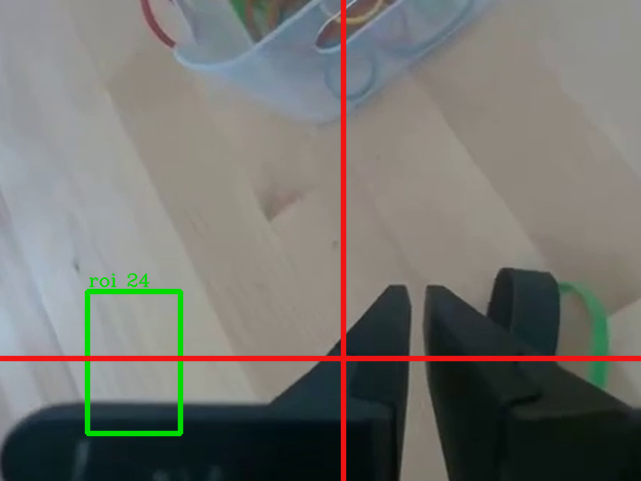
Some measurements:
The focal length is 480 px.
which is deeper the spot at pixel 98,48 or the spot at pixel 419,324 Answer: spot at pixel 98,48
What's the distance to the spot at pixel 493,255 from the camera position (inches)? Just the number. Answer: 7.6
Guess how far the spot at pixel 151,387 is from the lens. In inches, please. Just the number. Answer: 9.8
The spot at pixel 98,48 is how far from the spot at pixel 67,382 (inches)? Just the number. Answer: 7.4
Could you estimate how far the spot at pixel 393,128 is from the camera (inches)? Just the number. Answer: 8.5
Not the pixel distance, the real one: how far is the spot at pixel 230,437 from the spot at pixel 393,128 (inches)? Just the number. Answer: 7.7
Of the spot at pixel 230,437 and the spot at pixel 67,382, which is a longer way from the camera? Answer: spot at pixel 67,382
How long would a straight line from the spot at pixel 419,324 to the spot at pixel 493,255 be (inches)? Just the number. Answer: 1.7
